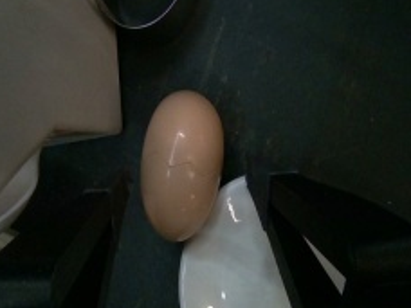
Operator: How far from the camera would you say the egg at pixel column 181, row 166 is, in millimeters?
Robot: 147 millimeters
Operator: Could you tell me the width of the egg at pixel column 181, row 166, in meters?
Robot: 0.045 meters
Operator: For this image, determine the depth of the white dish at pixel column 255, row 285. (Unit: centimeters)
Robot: 16.4 centimeters
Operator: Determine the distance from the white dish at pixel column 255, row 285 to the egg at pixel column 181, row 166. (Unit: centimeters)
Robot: 7.1 centimeters
